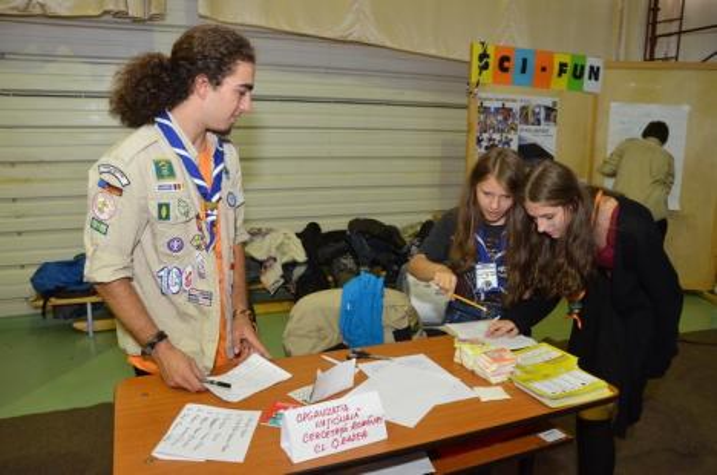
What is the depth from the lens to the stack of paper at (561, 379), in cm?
160.1
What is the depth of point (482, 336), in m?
1.885
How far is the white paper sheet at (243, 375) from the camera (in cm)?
159.5
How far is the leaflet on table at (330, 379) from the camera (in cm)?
149.8
